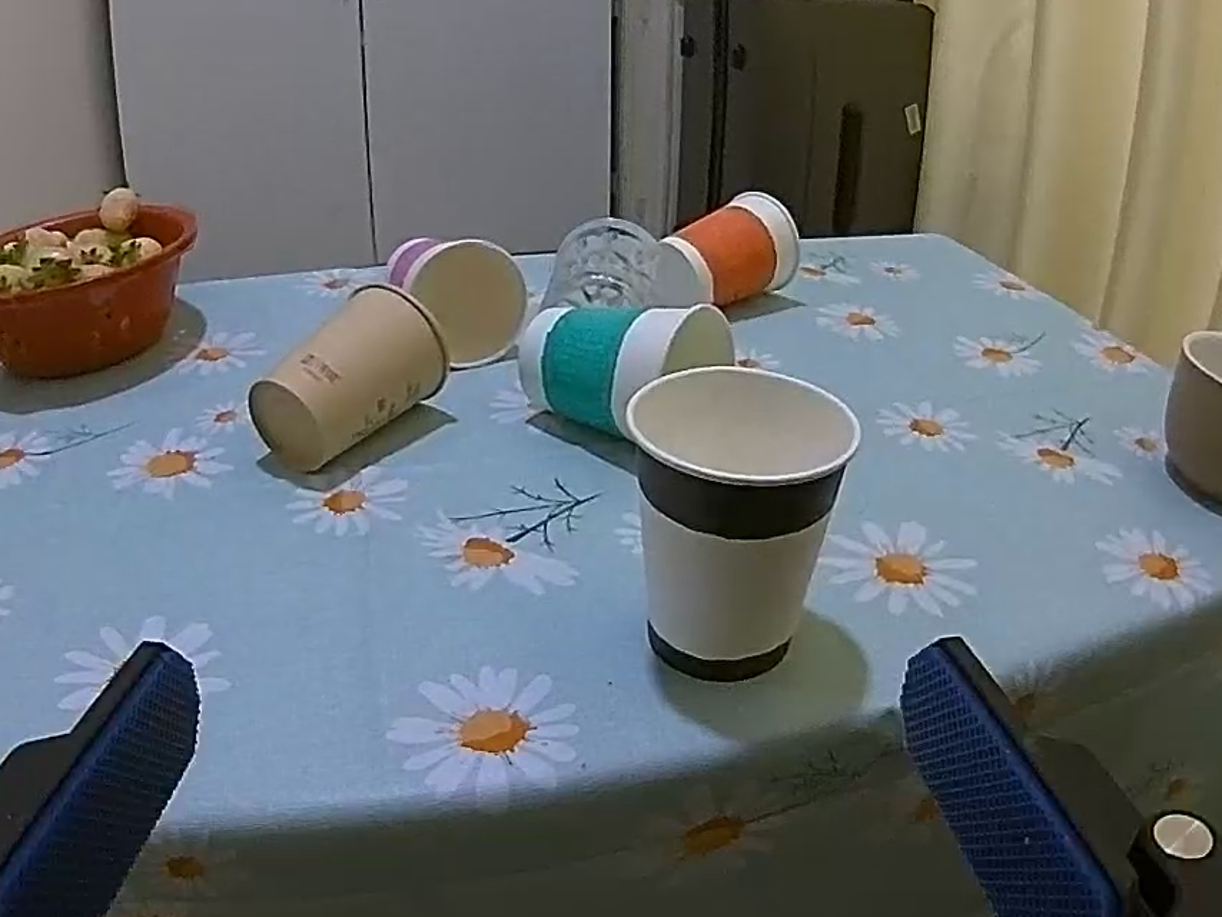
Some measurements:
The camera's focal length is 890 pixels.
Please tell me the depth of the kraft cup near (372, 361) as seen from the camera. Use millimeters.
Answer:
420mm
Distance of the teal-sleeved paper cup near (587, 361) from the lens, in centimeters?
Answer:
42.2cm
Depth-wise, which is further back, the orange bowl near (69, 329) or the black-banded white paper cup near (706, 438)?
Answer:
the orange bowl
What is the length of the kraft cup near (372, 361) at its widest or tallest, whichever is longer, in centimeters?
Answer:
10.4cm
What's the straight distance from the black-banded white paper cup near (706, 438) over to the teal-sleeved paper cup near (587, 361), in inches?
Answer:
5.4in
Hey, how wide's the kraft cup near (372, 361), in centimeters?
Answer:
5.7cm
